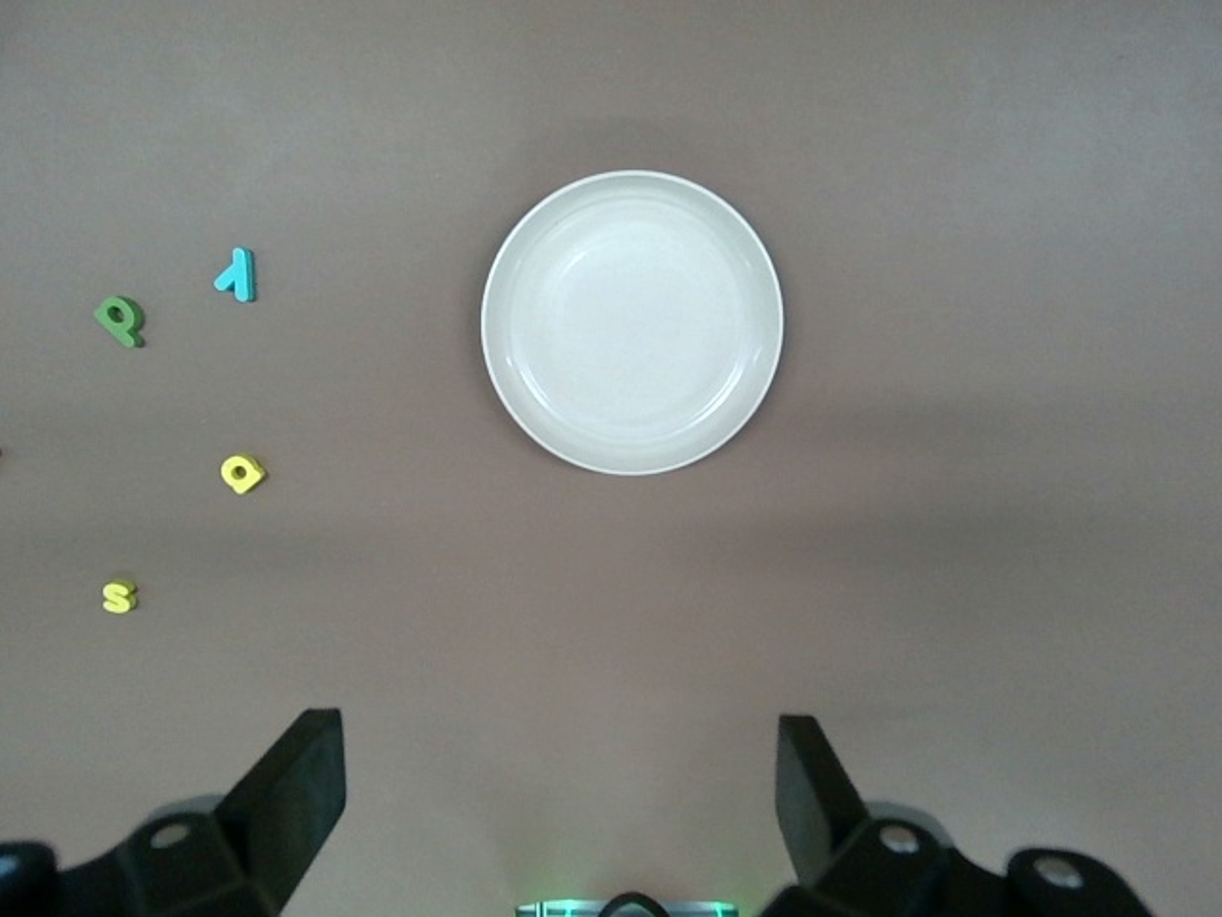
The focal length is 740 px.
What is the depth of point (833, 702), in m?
0.591
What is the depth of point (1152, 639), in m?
0.574
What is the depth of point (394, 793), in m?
0.618
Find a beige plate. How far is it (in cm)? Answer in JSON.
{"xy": [632, 321], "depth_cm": 50.5}
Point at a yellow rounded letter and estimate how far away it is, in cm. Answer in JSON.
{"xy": [245, 474], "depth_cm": 53.9}
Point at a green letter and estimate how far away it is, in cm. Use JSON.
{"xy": [121, 319], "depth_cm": 50.9}
